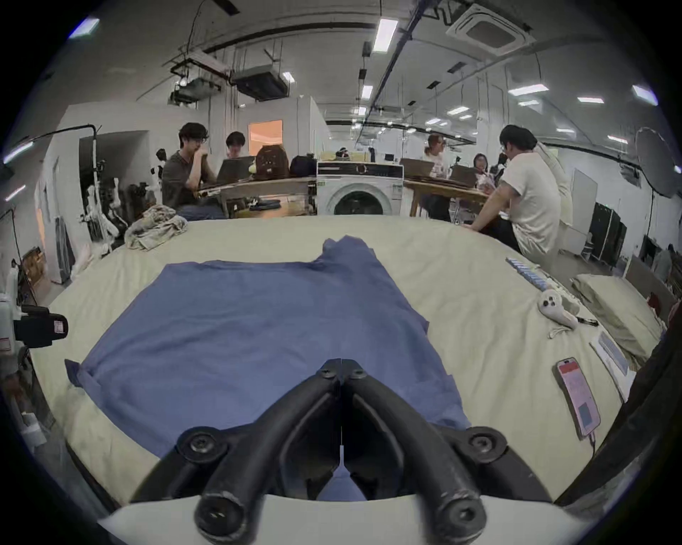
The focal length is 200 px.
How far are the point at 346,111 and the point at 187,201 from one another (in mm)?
7093

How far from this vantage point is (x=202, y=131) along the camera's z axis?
3.517ft

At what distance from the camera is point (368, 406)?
2.62 inches

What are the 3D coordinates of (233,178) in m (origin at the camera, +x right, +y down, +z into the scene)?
(-0.856, -0.748, 1.349)

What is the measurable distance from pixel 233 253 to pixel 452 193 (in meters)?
1.385

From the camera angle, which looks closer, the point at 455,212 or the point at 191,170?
the point at 191,170

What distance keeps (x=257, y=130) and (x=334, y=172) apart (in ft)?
18.322

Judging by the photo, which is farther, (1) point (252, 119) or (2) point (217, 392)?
(1) point (252, 119)

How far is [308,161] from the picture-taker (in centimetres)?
130.8

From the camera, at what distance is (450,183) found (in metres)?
1.221

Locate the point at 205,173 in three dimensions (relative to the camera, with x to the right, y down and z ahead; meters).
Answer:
(-1.103, -0.809, 1.282)

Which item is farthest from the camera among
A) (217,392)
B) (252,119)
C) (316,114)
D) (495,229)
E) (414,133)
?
(414,133)

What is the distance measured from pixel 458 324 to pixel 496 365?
102 millimetres

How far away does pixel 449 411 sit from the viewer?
0.523 ft

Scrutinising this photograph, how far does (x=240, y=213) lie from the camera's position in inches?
67.46

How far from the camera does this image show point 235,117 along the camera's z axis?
14.219 ft

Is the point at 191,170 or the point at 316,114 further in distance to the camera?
the point at 316,114

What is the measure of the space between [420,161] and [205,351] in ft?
5.896

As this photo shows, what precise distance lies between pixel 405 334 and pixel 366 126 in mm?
8084

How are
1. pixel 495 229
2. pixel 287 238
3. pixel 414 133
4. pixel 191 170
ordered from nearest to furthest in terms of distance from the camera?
pixel 287 238
pixel 495 229
pixel 191 170
pixel 414 133

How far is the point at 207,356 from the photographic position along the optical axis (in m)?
0.233

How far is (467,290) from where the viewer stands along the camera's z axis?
1.305 ft

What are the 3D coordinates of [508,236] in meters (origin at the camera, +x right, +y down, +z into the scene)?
(0.950, -0.205, 0.876)
